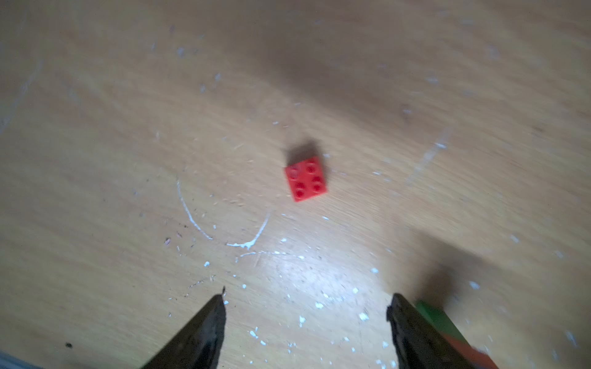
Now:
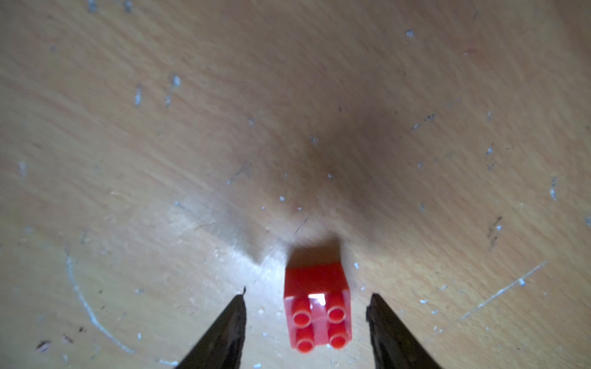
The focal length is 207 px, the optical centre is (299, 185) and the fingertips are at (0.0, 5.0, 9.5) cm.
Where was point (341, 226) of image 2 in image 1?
[310, 132]
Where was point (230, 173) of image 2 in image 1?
[248, 115]
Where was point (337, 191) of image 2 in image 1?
[304, 111]
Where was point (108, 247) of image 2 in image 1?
[195, 170]
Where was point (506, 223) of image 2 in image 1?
[412, 107]
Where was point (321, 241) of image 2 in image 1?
[301, 144]
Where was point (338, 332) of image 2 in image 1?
[314, 182]
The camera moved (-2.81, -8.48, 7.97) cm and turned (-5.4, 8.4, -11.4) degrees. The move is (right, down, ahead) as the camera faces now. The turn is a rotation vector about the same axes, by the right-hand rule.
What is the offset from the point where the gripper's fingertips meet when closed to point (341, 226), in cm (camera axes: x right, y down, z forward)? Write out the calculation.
In image 1: (310, 132)
Lens distortion: small
Without the rotation = (310, 132) rotated by (5.4, -8.4, 11.4) degrees = (292, 111)
Parallax in y = 111 - 226 = -115 px
Pixels from centre = 111 - 185 = -74 px
Depth = (focal length * move down - pixels from centre * move ahead) / parallax = (207 * (-8.48) - (-74) * 7.97) / (-115) = (-1755.36 - (-589.78)) / (-115) = -1165.58 / (-115) = 10.1 cm
Right of the camera = (x - centre x) * depth / focal length = (341 - 299) * 10.1 / 207 = 2.0 cm
Down from the camera = (y - centre y) * depth / focal length = (226 - 185) * 10.1 / 207 = 2.0 cm
Offset = (right, down, depth) - fingertips = (2.0, 2.0, 10.1) - (0.0, 5.0, 9.5) = (2.0, -3.0, 0.6) cm
Would closing now pinch that exact spot? no
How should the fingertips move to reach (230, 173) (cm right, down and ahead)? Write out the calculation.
In image 1: (248, 115)
Lens distortion: small
Without the rotation = (248, 115) rotated by (5.4, -8.4, 11.4) degrees = (230, 76)
Parallax in y = 76 - 173 = -97 px
Pixels from centre = 76 - 185 = -109 px
Depth = (focal length * move down - pixels from centre * move ahead) / parallax = (207 * (-8.48) - (-109) * 7.97) / (-97) = (-1755.36 - (-868.73)) / (-97) = -886.63 / (-97) = 9.1 cm
Right of the camera = (x - centre x) * depth / focal length = (230 - 299) * 9.1 / 207 = -3.0 cm
Down from the camera = (y - centre y) * depth / focal length = (173 - 185) * 9.1 / 207 = -0.5 cm
Offset = (right, down, depth) - fingertips = (-3.0, -0.5, 9.1) - (0.0, 5.0, 9.5) = (-3.0, -5.5, -0.4) cm
Would closing now pinch that exact spot? no
